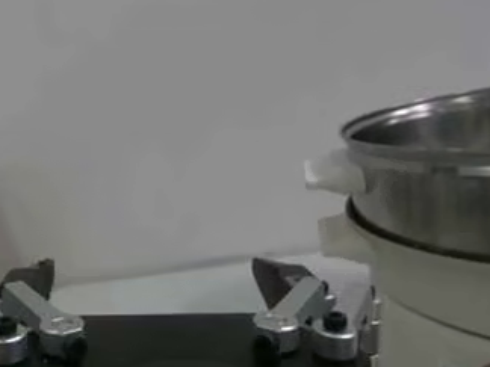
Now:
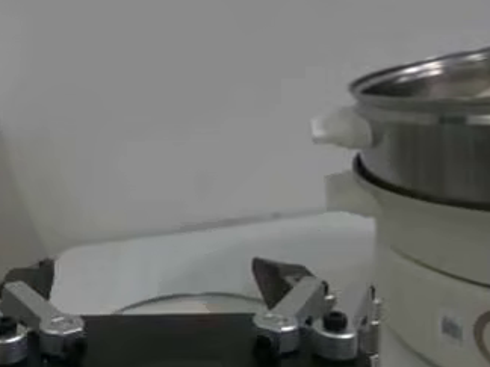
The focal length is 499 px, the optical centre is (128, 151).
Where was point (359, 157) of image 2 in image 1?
[351, 201]
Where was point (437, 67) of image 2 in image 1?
[426, 109]
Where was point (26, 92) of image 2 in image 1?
[16, 130]
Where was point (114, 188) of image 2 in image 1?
[104, 226]
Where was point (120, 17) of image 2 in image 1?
[110, 56]
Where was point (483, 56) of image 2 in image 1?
[470, 99]
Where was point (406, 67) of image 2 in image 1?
[395, 109]
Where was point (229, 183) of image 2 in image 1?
[220, 222]
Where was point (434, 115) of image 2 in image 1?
[426, 164]
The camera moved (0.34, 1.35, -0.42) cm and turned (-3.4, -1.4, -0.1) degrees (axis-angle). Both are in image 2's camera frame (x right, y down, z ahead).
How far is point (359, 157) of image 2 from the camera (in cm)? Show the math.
Same point in image 1: (351, 201)
Lens distortion: small
With the camera's turn undone = (351, 201) rotated by (3.4, 1.4, 0.1) degrees = (365, 172)
Parallax in y = 172 - 157 = 15 px
Pixels from centre = 172 - 151 = 21 px
Depth = (focal length * move down - pixels from centre * move ahead) / parallax = (499 * 1.35 - 21 * (-0.42)) / 15 = (673.65 - (-8.82)) / 15 = 682.47 / 15 = 45.5 cm
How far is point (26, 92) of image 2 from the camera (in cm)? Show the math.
Same point in image 1: (16, 130)
Lens distortion: small
With the camera's turn undone = (16, 130) rotated by (3.4, 1.4, 0.1) degrees = (28, 100)
Parallax in y = 100 - 92 = 8 px, too small to triangulate
Estimated depth ~ 78.1 cm
